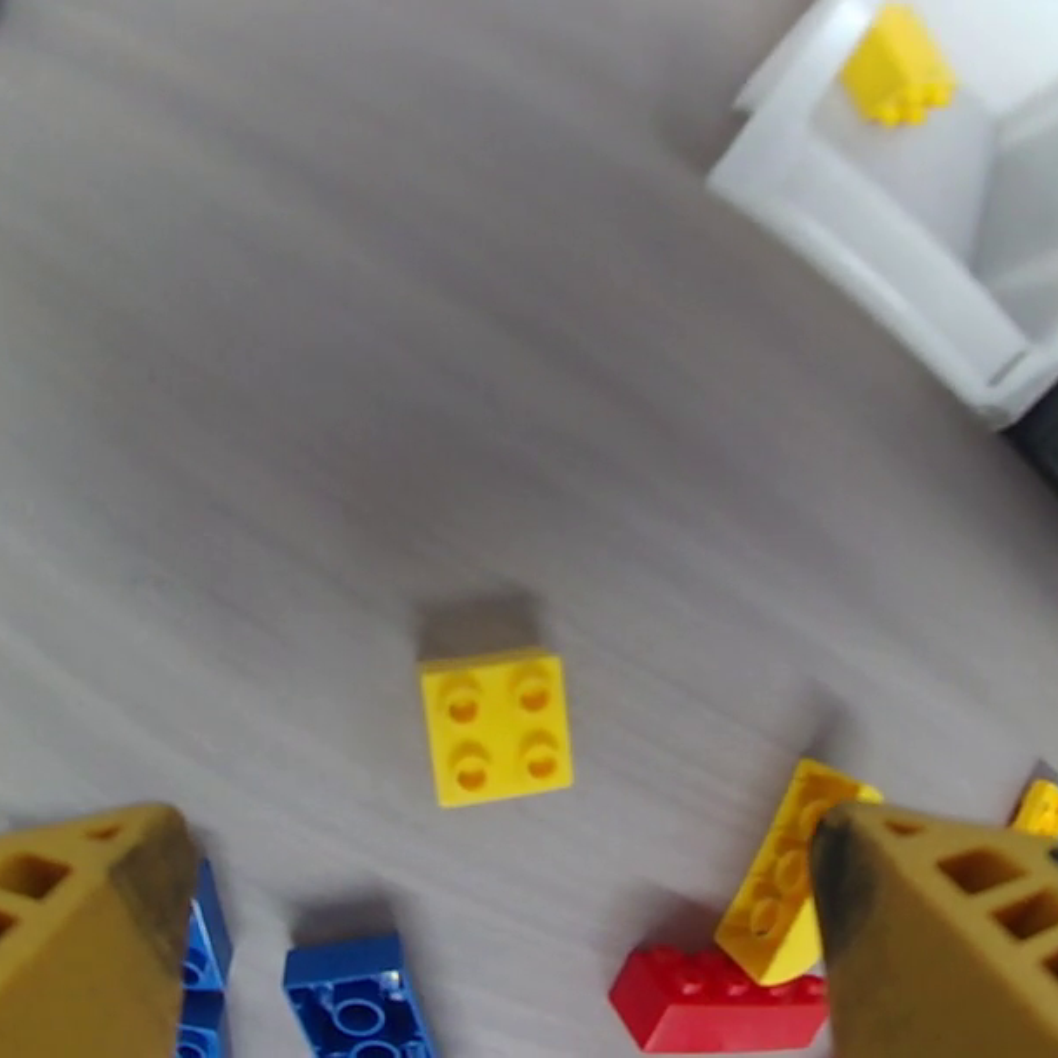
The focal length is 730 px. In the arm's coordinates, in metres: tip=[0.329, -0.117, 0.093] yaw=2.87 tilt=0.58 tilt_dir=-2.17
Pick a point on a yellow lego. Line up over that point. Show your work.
Yellow lego: pixel (495, 707)
Spot straight below the gripper: (434, 743)
Offset right in the image ~ 0.013 m
Offset up in the image ~ 0.008 m
Image right, in the arm's axes = (cos(yaw), sin(yaw)) = (cos(2.87), sin(2.87)) = (-0.963, 0.268)
Image up, in the arm's axes = (-sin(yaw), cos(yaw)) = (-0.268, -0.963)
Move = offset right * image right + offset up * image up = 0.013 * (-0.963, 0.268) + 0.008 * (-0.268, -0.963) = (-0.015, -0.004) m
Target = tip + move = (0.329, -0.117) + (-0.015, -0.004) = (0.314, -0.121) m
Distance to move = sqrt((-0.015)**2 + (-0.004)**2) = 0.016 m
Lined up to begin with (within 0.02 m)? 0.016 < 0.02, so yes
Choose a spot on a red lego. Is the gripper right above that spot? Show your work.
Red lego: pixel (683, 1004)
Spot straight below the gripper: (434, 743)
Offset right in the image ~ 0.063 m
Offset up in the image ~ -0.079 m
Image right, in the arm's axes = (cos(yaw), sin(yaw)) = (cos(2.87), sin(2.87)) = (-0.963, 0.268)
Image up, in the arm's axes = (-sin(yaw), cos(yaw)) = (-0.268, -0.963)
Move = offset right * image right + offset up * image up = 0.063 * (-0.963, 0.268) + (-0.079) * (-0.268, -0.963) = (-0.039, 0.093) m
Target = tip + move = (0.329, -0.117) + (-0.039, 0.093) = (0.290, -0.024) m
Distance to move = sqrt((-0.039)**2 + 0.093**2) = 0.101 m
Lined up (within 0.02 m)? 0.101 >= 0.02, so no
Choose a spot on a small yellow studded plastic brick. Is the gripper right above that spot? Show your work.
Small yellow studded plastic brick: pixel (897, 75)
Spot straight below the gripper: (434, 743)
Offset right in the image ~ 0.149 m
Offset up in the image ~ 0.200 m
Image right, in the arm's axes = (cos(yaw), sin(yaw)) = (cos(2.87), sin(2.87)) = (-0.963, 0.268)
Image up, in the arm's axes = (-sin(yaw), cos(yaw)) = (-0.268, -0.963)
Move = offset right * image right + offset up * image up = 0.149 * (-0.963, 0.268) + 0.200 * (-0.268, -0.963) = (-0.197, -0.153) m
Target = tip + move = (0.329, -0.117) + (-0.197, -0.153) = (0.132, -0.270) m
Distance to move = sqrt((-0.197)**2 + (-0.153)**2) = 0.249 m
Lined up (within 0.02 m)? 0.249 >= 0.02, so no
